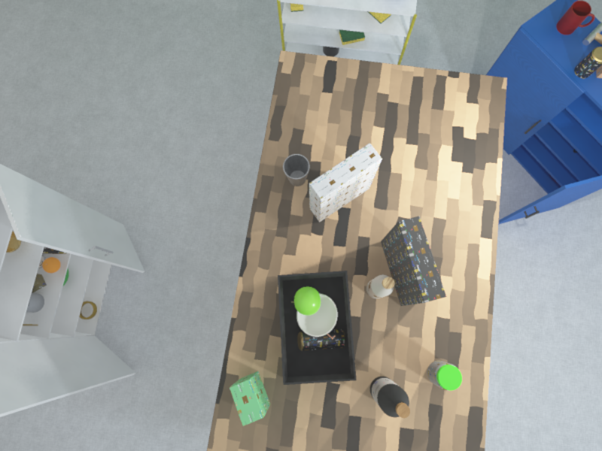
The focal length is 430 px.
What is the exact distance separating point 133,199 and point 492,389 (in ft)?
7.052

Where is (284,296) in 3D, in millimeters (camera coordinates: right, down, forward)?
(-50, 222, 1330)

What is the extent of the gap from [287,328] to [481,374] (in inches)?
23.38

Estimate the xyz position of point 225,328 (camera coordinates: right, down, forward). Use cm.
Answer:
(-39.6, 54.2, 223.6)

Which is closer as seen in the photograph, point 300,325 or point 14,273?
point 300,325

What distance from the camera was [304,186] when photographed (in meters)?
1.408

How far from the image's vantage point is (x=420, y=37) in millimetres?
2569

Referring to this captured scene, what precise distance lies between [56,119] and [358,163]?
216.4cm

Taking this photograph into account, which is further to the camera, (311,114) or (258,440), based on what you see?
(311,114)

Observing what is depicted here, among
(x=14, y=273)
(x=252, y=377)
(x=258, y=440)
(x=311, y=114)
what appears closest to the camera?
(x=252, y=377)

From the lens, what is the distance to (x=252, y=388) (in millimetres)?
1113

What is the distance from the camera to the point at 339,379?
116.2 centimetres

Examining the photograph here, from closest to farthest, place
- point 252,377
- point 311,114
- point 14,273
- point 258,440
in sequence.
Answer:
point 252,377 → point 258,440 → point 311,114 → point 14,273

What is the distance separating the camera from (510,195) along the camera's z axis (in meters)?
2.346

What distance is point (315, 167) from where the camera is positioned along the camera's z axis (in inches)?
55.94

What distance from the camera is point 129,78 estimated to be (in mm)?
2564

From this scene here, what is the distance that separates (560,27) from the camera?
177.1cm

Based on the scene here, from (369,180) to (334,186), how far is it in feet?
0.665

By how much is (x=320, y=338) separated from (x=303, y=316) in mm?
82

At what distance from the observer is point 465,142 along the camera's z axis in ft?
4.674

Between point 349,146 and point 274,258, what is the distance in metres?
0.452

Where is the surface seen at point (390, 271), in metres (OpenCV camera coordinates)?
(0.280, 0.145, 1.338)
